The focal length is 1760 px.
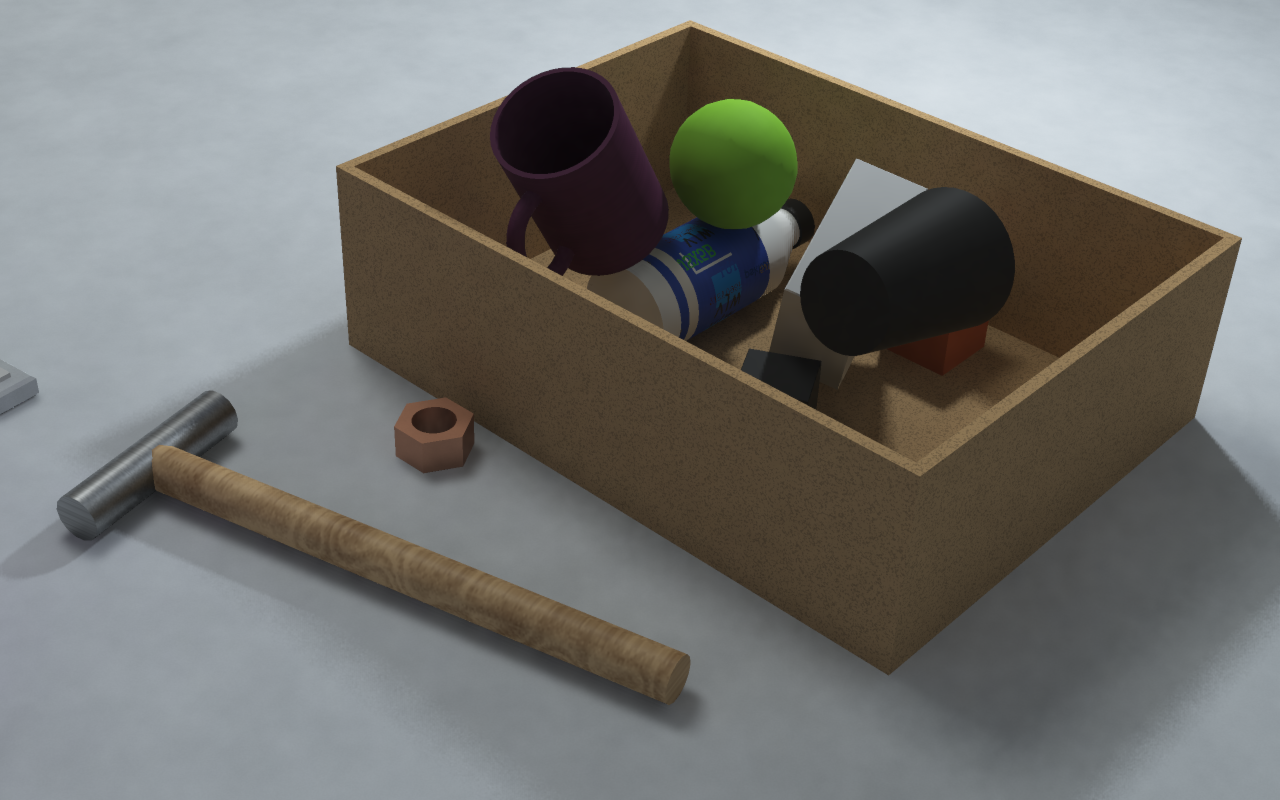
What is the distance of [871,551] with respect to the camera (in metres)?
0.814

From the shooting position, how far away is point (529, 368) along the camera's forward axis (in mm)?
941

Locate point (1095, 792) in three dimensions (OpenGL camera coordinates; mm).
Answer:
(203, -175, -785)

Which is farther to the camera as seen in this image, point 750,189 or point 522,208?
point 750,189

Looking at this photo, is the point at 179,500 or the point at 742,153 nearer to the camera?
the point at 179,500

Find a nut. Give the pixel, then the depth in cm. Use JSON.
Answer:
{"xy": [434, 435], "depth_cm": 95.2}

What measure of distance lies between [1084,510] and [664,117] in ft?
1.339

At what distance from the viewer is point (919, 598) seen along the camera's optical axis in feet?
2.724

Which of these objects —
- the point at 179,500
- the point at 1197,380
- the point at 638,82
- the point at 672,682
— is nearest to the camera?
the point at 672,682

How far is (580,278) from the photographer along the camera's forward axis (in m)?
1.124

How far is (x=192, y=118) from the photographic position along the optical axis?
129.5cm

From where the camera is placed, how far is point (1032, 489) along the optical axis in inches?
34.66

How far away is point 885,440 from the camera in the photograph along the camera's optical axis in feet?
3.254

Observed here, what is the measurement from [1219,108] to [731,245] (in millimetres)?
522

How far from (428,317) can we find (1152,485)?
0.411 m

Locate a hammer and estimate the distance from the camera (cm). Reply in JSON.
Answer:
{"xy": [358, 549], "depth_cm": 87.1}

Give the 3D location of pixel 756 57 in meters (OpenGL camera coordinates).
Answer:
(0.075, 0.221, -1.136)

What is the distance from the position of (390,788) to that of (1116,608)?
0.373 metres

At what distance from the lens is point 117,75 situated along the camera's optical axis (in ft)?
4.430
